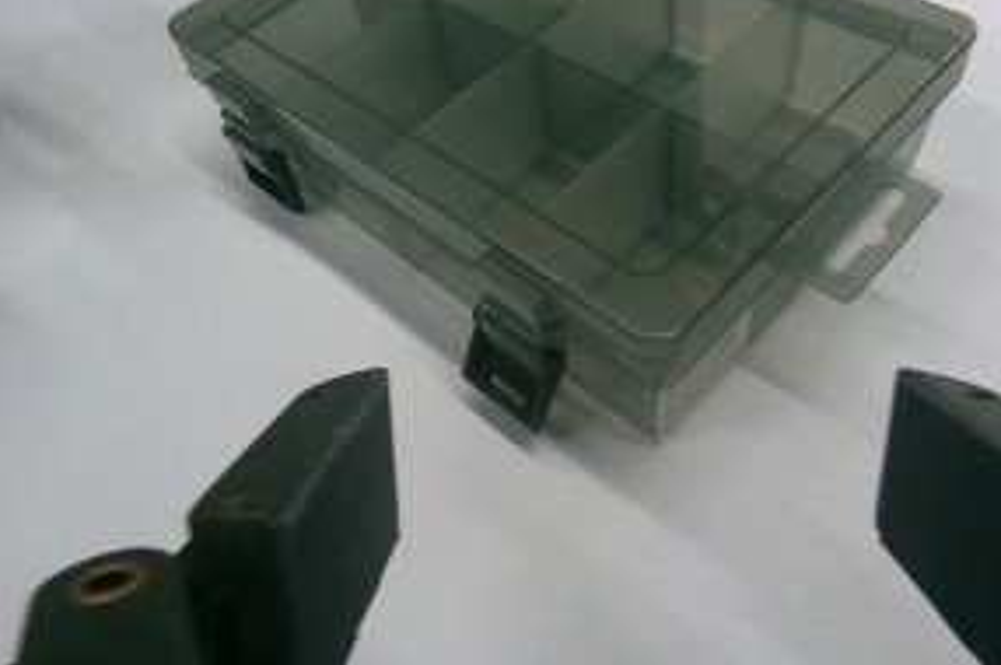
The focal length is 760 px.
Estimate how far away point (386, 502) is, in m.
0.096
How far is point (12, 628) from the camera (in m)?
0.189
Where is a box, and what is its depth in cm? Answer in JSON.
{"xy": [701, 169], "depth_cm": 20.5}
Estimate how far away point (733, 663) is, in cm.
16.7
